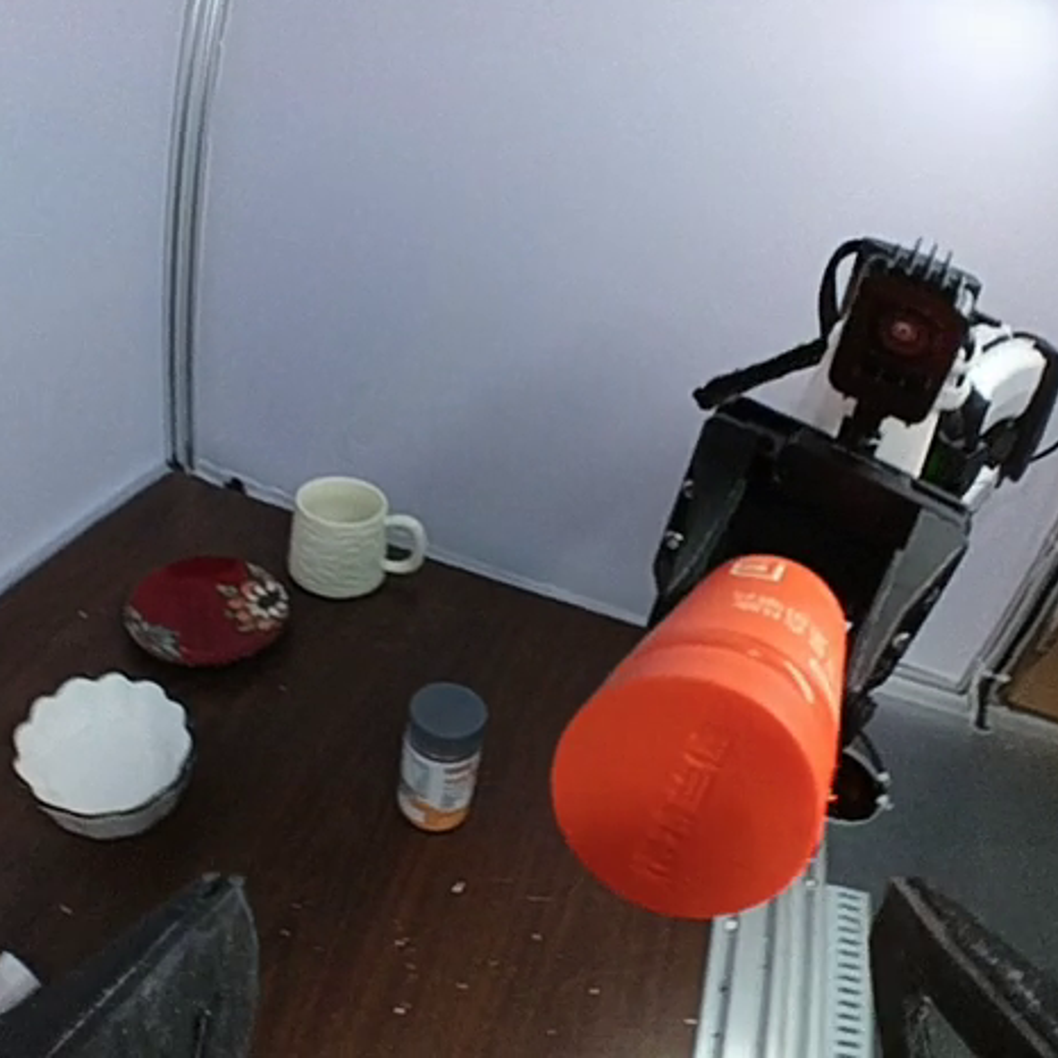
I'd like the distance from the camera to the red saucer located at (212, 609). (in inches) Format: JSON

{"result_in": 26.1}

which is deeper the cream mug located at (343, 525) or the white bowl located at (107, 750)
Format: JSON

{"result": "cream mug"}

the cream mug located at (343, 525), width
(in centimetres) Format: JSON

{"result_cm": 13.2}

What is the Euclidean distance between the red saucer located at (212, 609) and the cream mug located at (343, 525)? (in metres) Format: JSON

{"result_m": 0.150}

